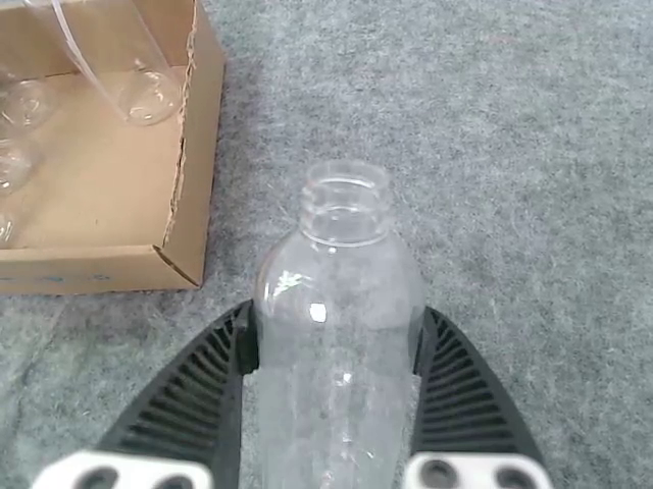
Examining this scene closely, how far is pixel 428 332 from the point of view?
123mm

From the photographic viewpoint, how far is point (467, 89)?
0.982 feet

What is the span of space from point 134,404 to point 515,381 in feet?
0.598

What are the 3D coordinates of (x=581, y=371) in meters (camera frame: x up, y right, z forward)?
(-0.060, 0.116, 0.219)

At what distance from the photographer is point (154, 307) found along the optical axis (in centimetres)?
25.0

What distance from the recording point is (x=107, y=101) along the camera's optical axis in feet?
1.035

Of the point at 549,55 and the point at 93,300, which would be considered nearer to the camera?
the point at 93,300

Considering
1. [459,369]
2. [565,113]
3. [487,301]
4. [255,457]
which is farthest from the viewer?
[565,113]

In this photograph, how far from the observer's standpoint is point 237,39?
33.6 cm

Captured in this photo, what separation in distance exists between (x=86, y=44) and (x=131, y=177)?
0.081 m

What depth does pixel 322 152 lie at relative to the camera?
0.285 meters

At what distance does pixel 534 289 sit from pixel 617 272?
44mm

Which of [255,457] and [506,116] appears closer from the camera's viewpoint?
[255,457]

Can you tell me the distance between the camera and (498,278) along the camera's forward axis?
0.242m

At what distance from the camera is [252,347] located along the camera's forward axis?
125 millimetres

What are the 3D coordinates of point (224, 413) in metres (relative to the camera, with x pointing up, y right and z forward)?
(-0.034, -0.023, 0.094)

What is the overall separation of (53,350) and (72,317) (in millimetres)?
19

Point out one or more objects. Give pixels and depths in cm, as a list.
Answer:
- box wall [194, 153]: 24.5 cm
